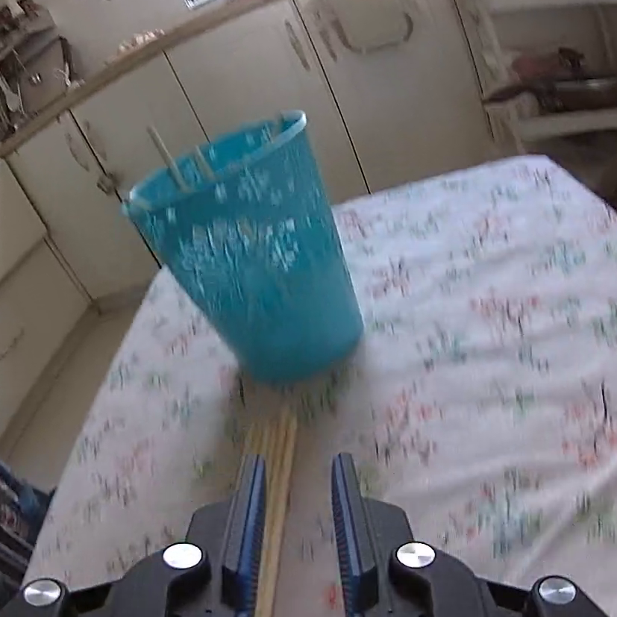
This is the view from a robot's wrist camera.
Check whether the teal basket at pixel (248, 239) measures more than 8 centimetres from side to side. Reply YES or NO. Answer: YES.
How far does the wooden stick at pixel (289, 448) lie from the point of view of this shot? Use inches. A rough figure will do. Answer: 11 inches.
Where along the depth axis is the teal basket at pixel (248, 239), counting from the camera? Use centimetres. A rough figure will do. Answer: 25 centimetres.
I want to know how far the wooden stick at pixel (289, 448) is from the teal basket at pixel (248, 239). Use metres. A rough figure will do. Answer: 0.13 metres.
